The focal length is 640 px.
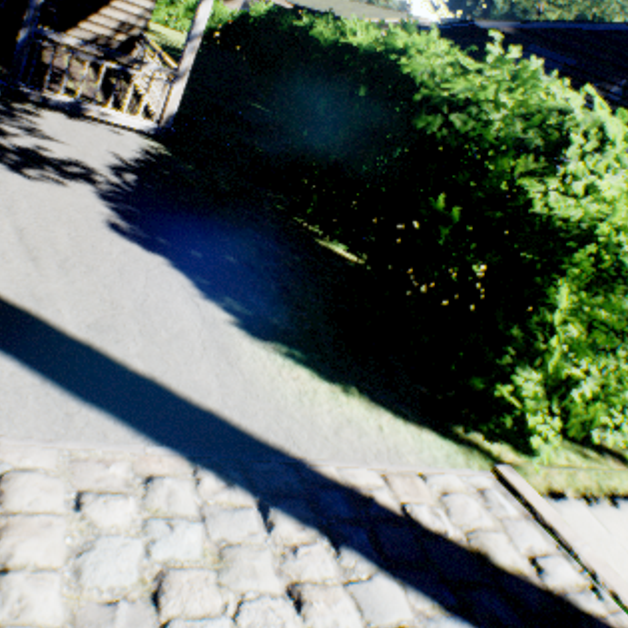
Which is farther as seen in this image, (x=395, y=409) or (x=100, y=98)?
(x=100, y=98)

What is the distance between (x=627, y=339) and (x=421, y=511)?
7.40ft

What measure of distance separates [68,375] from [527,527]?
3280 millimetres

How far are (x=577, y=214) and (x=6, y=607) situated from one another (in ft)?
14.2

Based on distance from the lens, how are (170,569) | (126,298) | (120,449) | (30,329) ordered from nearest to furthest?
(170,569) → (120,449) → (30,329) → (126,298)

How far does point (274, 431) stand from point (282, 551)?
1043mm

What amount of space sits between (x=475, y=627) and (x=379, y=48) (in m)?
6.27

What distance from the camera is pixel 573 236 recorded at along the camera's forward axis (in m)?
5.58

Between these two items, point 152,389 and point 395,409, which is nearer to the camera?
point 152,389

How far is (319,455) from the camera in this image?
4629 mm

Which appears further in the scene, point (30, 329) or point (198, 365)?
point (198, 365)

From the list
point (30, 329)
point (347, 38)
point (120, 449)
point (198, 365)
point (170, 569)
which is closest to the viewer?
point (170, 569)

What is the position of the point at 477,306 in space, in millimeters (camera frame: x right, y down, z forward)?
(1405, -122, 5780)

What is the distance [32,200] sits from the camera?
20.7 ft

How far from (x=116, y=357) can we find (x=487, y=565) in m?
2.72

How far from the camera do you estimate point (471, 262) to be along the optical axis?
5.53m

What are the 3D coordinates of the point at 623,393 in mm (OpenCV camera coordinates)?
(2536, 587, 5736)

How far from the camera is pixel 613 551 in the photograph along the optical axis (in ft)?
16.2

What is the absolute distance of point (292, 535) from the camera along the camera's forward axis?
3.84 meters

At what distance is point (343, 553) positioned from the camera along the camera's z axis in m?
3.89

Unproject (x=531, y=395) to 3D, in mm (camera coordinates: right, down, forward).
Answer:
(1629, 558, 5211)

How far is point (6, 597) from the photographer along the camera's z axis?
9.26 feet

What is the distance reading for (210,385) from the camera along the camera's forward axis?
4.79 m
